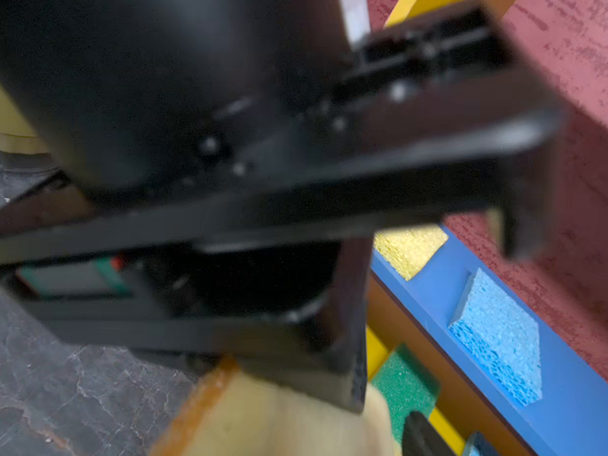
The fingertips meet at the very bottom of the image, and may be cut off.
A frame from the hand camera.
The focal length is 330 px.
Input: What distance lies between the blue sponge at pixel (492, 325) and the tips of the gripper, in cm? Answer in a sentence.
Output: From the end effector fingertips to the blue sponge at pixel (492, 325) it is 25.0 cm.
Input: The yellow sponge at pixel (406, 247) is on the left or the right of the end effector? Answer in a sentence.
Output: With the gripper as reference, the yellow sponge at pixel (406, 247) sits to the right.
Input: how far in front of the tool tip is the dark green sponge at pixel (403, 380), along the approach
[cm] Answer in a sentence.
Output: Looking down the gripper's axis, the fingertips are behind the dark green sponge at pixel (403, 380) by 20.5 cm.
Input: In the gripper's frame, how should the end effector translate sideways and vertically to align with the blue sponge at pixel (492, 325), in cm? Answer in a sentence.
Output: To center the blue sponge at pixel (492, 325) on the tool axis, the gripper moves 16.6 cm right and 9.7 cm down.
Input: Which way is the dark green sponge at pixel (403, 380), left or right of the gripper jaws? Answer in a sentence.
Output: From the hand's current position, the dark green sponge at pixel (403, 380) is to the right.
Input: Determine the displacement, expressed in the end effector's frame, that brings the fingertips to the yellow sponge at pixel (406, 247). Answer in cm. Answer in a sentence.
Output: The fingertips will meet the yellow sponge at pixel (406, 247) after a gripper-frame move of 9.8 cm right, 4.8 cm down and 20.1 cm forward.
